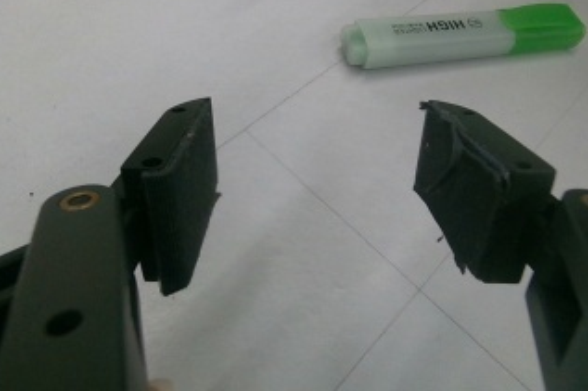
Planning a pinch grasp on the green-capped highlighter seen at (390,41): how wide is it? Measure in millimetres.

Approximately 22 mm.

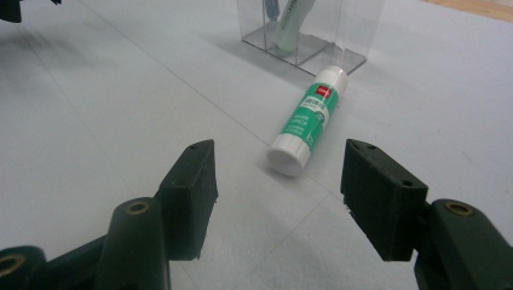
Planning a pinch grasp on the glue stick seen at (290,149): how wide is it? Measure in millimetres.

Approximately 24 mm.

